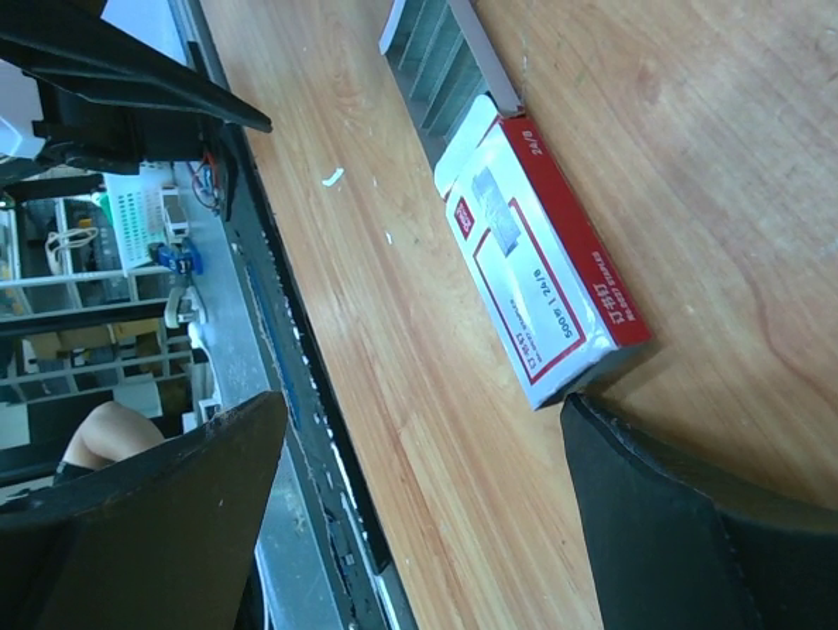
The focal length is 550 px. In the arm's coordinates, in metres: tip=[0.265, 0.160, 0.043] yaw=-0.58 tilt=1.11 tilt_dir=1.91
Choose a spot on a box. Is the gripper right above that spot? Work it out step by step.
Box: at (562, 310)
Where the gripper would land: (528, 381)
Offset right in the picture ~ 0.025 m
Offset up in the picture ~ 0.029 m
Picture right, in the arm's axes = (cos(yaw), sin(yaw)) = (cos(-0.58), sin(-0.58)) = (0.836, -0.548)
Picture up, in the arm's axes = (-sin(yaw), cos(yaw)) = (0.548, 0.836)
Move = offset right * picture right + offset up * picture up = 0.025 * (0.836, -0.548) + 0.029 * (0.548, 0.836) = (0.037, 0.011) m
New position = tip + move = (0.265, 0.160) + (0.037, 0.011) = (0.302, 0.171) m
Length of the move = sqrt(0.037**2 + 0.011**2) = 0.039 m
Lined up (within 0.02 m)? 0.039 >= 0.02, so no
